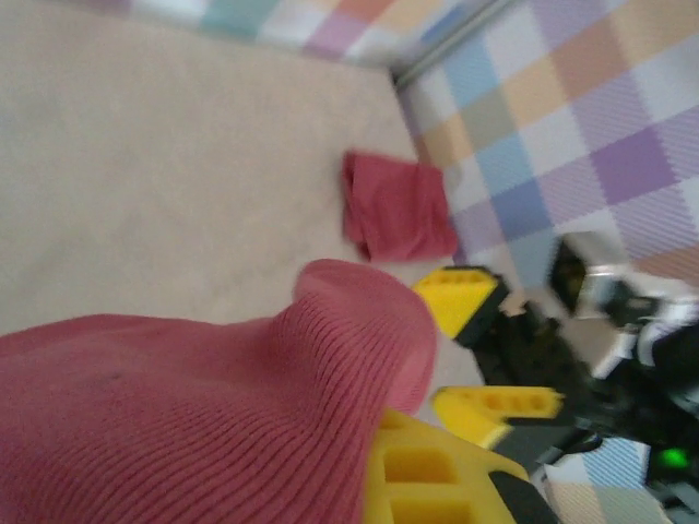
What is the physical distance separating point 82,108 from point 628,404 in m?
0.535

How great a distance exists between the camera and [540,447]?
0.719ft

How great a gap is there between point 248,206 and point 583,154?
20.48 inches

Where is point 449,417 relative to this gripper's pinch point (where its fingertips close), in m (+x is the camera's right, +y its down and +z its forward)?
(0.056, 0.047, 0.134)

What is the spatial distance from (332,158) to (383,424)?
0.603 metres

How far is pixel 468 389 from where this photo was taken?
0.229 m

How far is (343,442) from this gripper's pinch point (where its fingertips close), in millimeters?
28

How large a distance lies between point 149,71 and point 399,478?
0.545m

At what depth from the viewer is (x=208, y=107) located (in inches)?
20.88

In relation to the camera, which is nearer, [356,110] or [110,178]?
[110,178]

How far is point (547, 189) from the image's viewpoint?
709 mm

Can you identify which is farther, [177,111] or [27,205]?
[177,111]

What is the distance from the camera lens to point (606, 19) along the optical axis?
62.0cm

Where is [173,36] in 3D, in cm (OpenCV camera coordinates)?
(-21.0, -28.1, 52.5)

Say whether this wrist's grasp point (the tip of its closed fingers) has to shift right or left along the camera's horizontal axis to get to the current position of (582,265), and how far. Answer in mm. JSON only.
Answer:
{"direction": "right", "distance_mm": 137}

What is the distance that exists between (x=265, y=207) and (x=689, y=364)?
0.441 m

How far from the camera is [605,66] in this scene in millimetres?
629

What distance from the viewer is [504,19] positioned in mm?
721

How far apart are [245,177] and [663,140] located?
57.6cm

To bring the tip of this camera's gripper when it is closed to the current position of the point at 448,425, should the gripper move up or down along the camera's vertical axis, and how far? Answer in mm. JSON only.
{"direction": "down", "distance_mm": 51}

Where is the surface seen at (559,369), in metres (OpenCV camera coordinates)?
(0.132, 0.065, 0.260)

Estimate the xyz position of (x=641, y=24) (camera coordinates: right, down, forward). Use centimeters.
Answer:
(41.7, -33.4, 59.3)

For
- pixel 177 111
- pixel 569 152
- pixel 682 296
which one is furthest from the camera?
pixel 569 152

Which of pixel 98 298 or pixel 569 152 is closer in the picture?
pixel 98 298

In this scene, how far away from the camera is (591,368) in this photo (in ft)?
0.857

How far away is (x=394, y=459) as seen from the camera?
7.1 centimetres

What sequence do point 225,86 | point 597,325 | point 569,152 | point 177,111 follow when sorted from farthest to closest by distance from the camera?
point 569,152
point 225,86
point 177,111
point 597,325
